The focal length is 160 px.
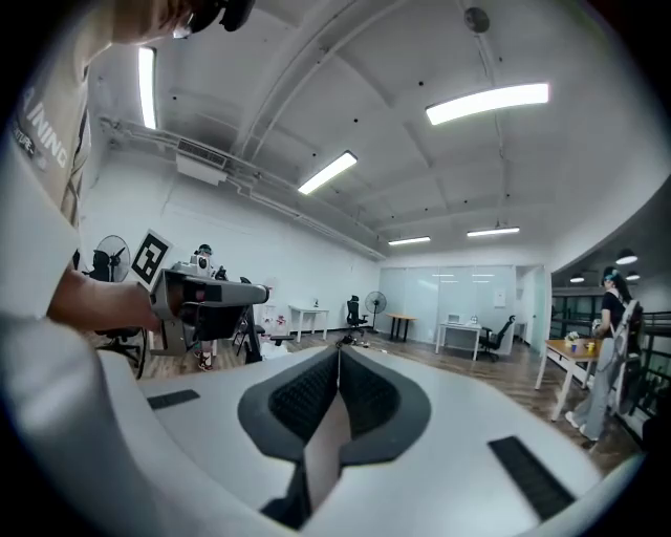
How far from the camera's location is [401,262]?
17.499 feet

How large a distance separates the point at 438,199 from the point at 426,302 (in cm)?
292.6

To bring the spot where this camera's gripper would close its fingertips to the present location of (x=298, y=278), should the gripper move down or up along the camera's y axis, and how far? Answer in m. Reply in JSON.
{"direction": "down", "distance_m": 0.163}

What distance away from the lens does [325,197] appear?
13.291ft

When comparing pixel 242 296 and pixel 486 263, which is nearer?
pixel 242 296

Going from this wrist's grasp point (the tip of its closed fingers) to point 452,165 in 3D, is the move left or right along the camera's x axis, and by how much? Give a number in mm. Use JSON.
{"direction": "right", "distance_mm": 2135}

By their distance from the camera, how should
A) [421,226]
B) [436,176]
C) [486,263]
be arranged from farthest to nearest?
[421,226] > [486,263] > [436,176]

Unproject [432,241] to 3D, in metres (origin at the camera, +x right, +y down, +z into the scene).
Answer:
(2.980, -0.900, 4.655)

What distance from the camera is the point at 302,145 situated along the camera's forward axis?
7.851 feet

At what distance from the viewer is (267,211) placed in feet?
10.682

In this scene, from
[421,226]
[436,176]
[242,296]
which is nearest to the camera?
[242,296]

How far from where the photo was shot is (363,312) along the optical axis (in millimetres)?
5311

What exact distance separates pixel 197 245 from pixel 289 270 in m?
1.977

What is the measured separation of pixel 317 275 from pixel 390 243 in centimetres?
229.8

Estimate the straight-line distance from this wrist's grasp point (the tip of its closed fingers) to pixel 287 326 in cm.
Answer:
360.3

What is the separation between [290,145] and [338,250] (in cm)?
298.8

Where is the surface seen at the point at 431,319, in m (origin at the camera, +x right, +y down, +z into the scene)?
(2.670, 1.460, 4.153)

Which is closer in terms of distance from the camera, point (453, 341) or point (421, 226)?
point (453, 341)

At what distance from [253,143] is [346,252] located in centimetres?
371.2

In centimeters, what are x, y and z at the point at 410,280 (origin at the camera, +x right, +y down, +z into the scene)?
(230.6, 36.1, 493.6)

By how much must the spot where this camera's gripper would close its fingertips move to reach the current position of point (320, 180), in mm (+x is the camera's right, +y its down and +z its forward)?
(-293, -1392, 2089)

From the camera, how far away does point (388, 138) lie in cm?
213.4

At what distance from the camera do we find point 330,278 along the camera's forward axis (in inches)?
175.40

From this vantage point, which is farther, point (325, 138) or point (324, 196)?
point (324, 196)

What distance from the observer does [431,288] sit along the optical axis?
439.2 centimetres

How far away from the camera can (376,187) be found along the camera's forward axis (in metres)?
3.437

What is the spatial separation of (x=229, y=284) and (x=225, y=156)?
3.029 meters
